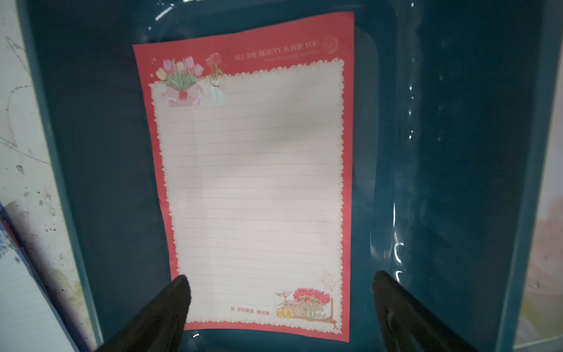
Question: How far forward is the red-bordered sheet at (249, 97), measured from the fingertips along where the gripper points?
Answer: 100 mm

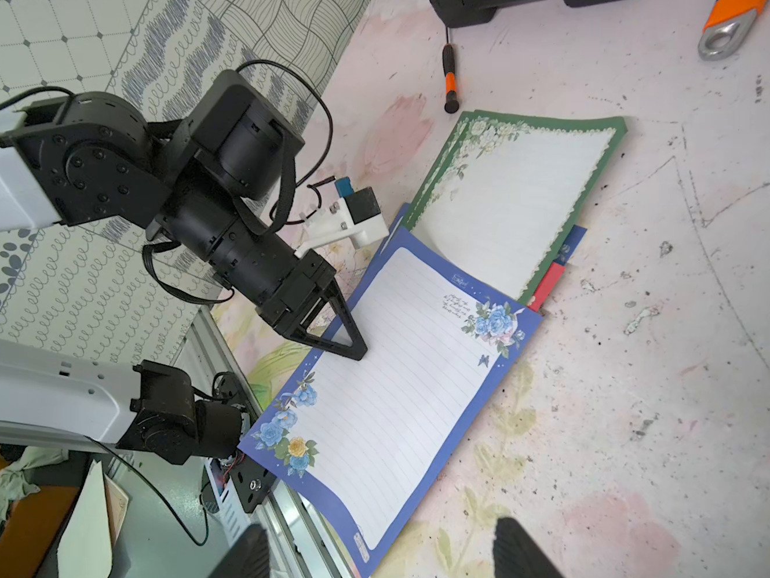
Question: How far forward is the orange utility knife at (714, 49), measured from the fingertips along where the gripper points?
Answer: 255 mm

